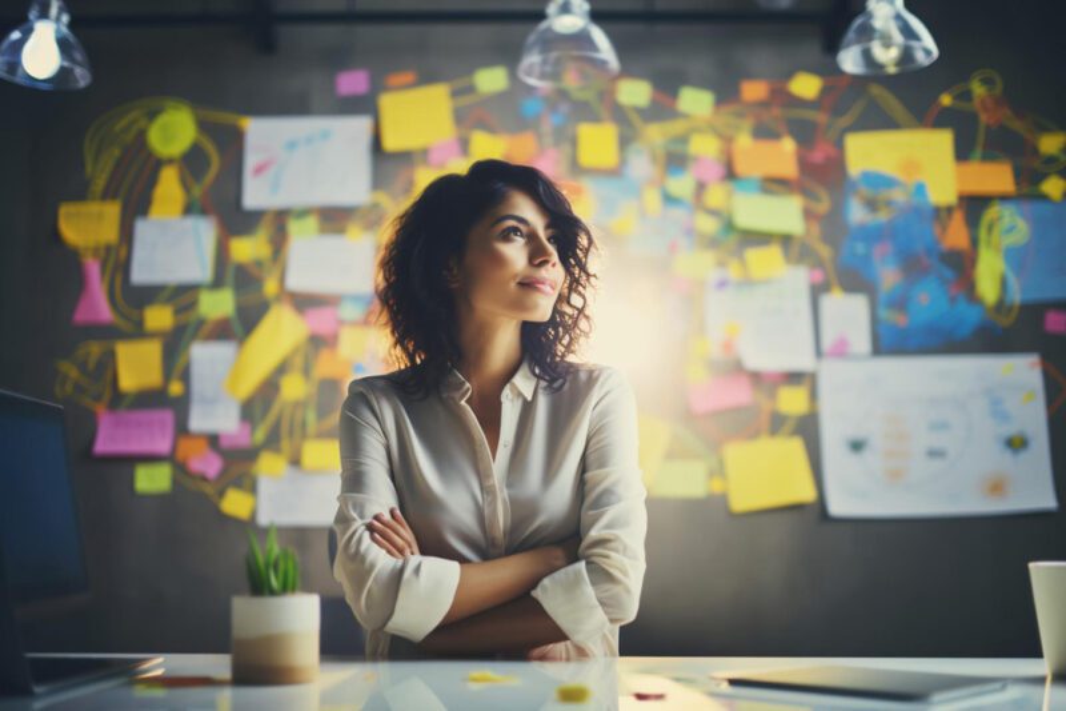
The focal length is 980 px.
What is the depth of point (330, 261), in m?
2.88
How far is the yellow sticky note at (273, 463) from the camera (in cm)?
282.2
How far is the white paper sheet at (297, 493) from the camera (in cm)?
280.5
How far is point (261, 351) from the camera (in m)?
2.87
